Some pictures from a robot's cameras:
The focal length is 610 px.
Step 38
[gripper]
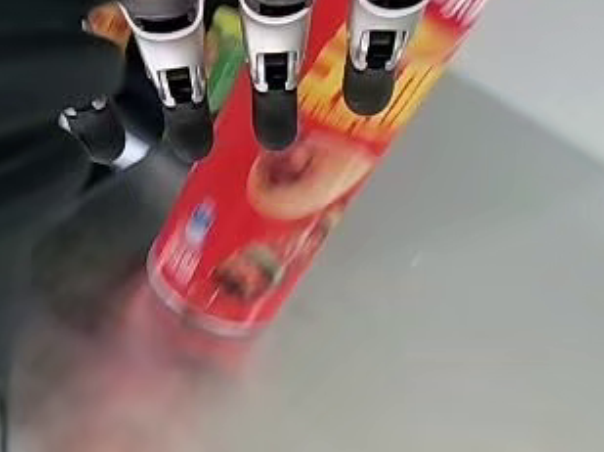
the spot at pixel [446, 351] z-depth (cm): 36.5
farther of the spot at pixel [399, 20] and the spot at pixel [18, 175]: spot at pixel [399, 20]
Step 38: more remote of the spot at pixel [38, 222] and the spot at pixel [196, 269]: spot at pixel [196, 269]
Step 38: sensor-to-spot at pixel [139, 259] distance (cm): 26.2
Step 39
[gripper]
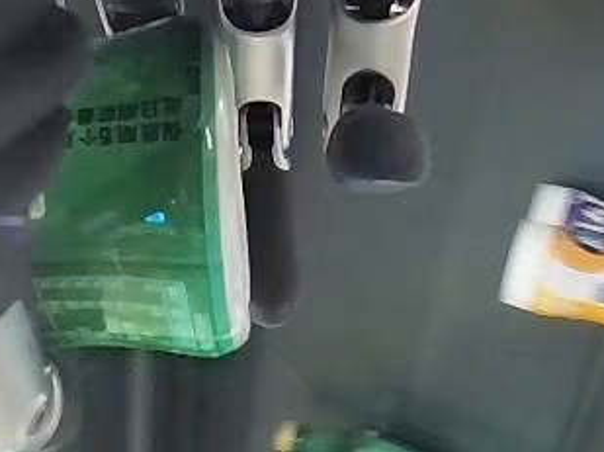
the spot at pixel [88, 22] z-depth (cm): 11.7
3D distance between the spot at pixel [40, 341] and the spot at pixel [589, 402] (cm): 52.2
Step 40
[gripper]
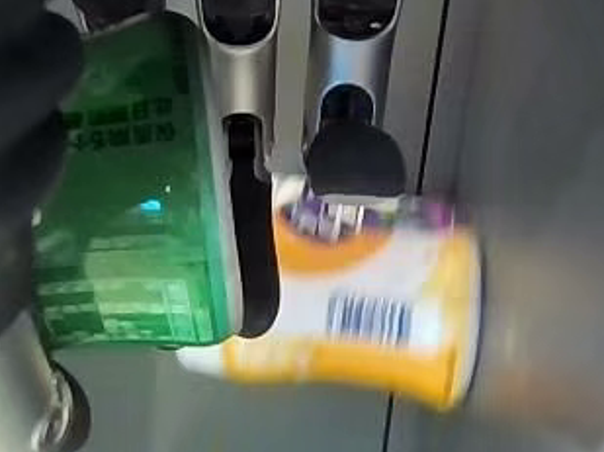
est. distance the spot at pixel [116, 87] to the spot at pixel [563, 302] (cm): 14.0
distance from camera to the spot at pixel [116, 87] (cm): 9.7
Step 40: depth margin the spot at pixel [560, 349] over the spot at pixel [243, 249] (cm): 4.9
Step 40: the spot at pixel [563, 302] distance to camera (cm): 18.1
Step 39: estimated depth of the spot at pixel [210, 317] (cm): 10.4
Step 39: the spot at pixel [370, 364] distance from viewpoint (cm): 59.0
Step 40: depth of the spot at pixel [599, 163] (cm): 16.5
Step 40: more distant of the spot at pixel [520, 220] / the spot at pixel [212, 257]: spot at pixel [520, 220]
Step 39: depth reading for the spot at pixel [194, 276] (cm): 10.2
